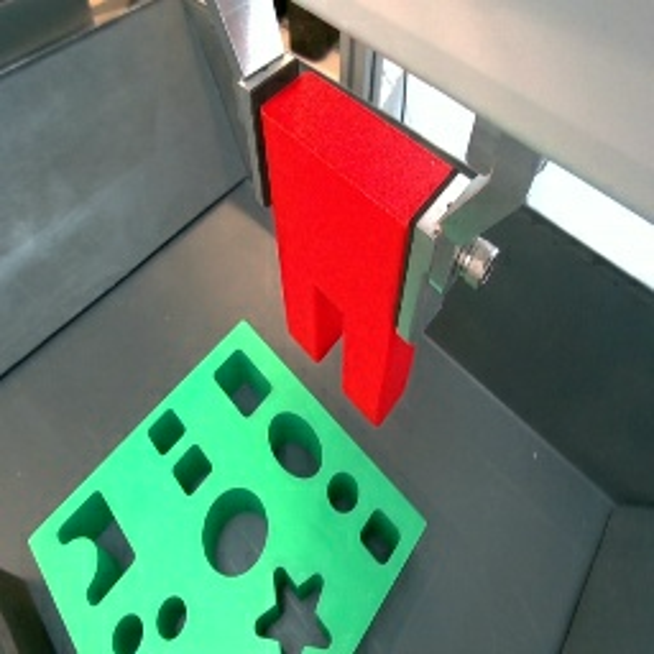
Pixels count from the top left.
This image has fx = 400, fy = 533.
### How far from the camera would you say the point at (31, 601) is? Answer in centimetres.
34.0 cm

### Distance of the point at (126, 282) from the lens? Answer in centimetres.
50.4 cm

### Tell me which of the point at (167, 486) and the point at (297, 351) is more distant from the lens.
the point at (297, 351)

### Depth estimate for the point at (384, 570), please. Answer in centimetres.
30.6 cm

### I want to know how far the point at (287, 486) is from the camera. Answer in centimetres.
33.5 cm

### In this picture, how far from the camera is the point at (243, 614)? Answer in centimetres.
29.2 cm

